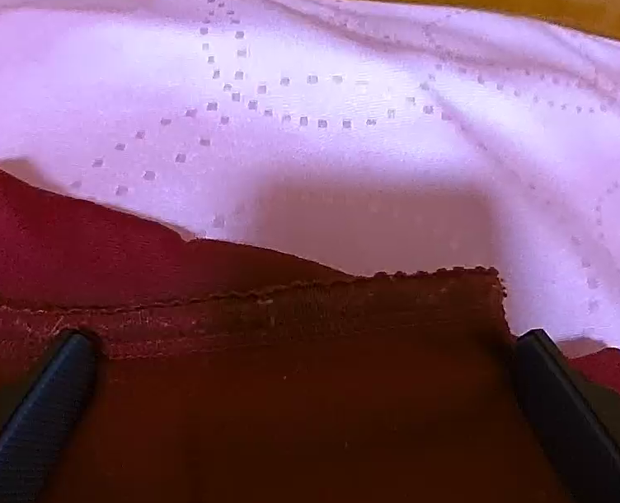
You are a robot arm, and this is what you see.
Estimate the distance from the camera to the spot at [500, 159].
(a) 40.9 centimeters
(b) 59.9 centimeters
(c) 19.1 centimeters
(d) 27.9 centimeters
(c) 19.1 centimeters
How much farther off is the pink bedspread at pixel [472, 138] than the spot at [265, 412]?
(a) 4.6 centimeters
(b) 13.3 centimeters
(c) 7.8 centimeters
(c) 7.8 centimeters
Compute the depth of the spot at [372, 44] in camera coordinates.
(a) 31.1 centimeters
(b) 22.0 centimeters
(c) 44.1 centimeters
(b) 22.0 centimeters
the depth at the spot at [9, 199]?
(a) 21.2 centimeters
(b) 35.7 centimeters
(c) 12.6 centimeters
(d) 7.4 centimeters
(c) 12.6 centimeters
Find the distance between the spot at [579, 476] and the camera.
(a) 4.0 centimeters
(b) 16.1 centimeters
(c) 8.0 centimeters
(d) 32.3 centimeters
(c) 8.0 centimeters
